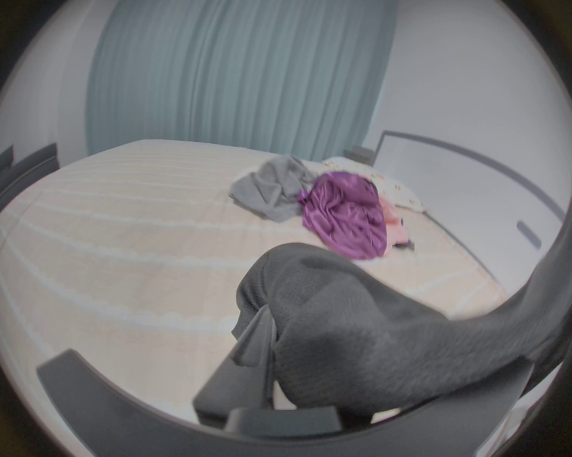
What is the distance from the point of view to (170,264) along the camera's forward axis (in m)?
0.155

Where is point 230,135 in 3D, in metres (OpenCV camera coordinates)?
(-0.500, -0.852, 1.242)

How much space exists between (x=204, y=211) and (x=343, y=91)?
165.5cm

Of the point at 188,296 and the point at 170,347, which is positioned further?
the point at 188,296

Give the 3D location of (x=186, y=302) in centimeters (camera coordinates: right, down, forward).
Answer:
(-9.8, 7.4, 12.9)

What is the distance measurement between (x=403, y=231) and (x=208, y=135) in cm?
159.6

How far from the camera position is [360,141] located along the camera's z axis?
140.6 cm

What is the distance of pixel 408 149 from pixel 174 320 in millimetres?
1349

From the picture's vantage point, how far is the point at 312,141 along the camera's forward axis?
136.1cm

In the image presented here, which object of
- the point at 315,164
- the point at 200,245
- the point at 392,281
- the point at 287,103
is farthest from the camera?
the point at 287,103

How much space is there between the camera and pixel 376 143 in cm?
117.7

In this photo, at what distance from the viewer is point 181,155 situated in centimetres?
56.4

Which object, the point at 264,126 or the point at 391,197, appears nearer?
the point at 391,197

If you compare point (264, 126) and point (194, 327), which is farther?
point (264, 126)

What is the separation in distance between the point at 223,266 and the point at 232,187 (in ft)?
0.618

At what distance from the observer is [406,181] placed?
0.846m

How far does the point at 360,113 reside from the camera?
1.231m

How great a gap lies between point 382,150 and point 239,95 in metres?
1.295

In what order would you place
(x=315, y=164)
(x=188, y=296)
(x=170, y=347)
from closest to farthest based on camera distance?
(x=170, y=347)
(x=188, y=296)
(x=315, y=164)

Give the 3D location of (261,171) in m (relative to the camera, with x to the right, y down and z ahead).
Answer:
(-0.049, -0.116, 0.303)

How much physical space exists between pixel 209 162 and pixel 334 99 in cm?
135.1

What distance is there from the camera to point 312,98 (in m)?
1.124

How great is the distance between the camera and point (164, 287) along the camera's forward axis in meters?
0.131
